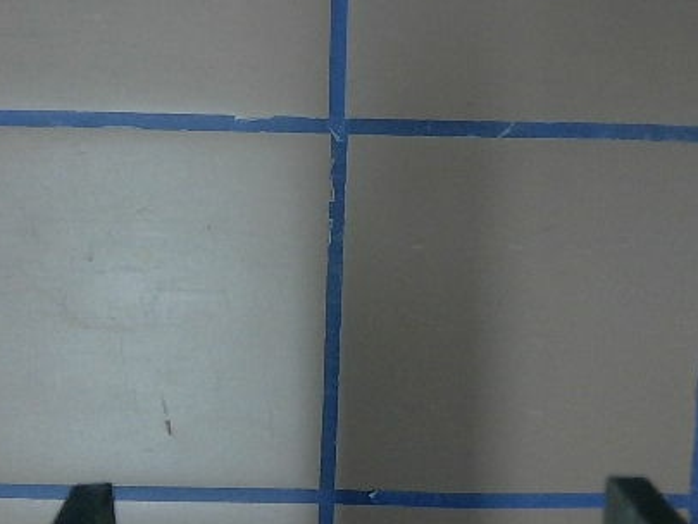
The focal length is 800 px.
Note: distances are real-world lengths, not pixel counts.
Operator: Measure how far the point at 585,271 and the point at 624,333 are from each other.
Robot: 1.9 in
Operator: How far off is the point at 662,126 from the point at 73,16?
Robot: 14.3 in
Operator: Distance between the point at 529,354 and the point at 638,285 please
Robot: 3.2 in
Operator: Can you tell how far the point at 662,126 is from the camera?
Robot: 19.7 in
